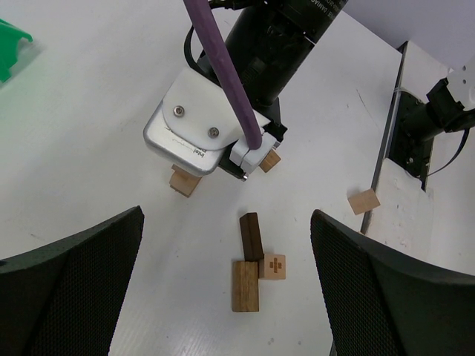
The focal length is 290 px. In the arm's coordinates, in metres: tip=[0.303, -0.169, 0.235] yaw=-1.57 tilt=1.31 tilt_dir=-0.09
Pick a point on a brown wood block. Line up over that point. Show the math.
Brown wood block: pixel (245, 271)
Spot straight below the gripper: (172, 266)
Offset right in the image ≈ 0.089 m
Offset up in the image ≈ -0.002 m
Image right, in the arm's axes = (cos(yaw), sin(yaw)) = (cos(-1.57), sin(-1.57)) = (0.001, -1.000)
Image up, in the arm's axes = (-sin(yaw), cos(yaw)) = (1.000, 0.001)
Move = offset right * image right + offset up * image up = 0.089 * (0.001, -1.000) + (-0.002) * (1.000, 0.001) = (-0.002, -0.089) m
Goal = tip + move = (0.303, -0.169) + (-0.002, -0.089) = (0.301, -0.258) m
Length of the move = sqrt((-0.002)^2 + (-0.089)^2) = 0.089 m
Lined up already (within 0.02 m)? 0.089 >= 0.02, so no
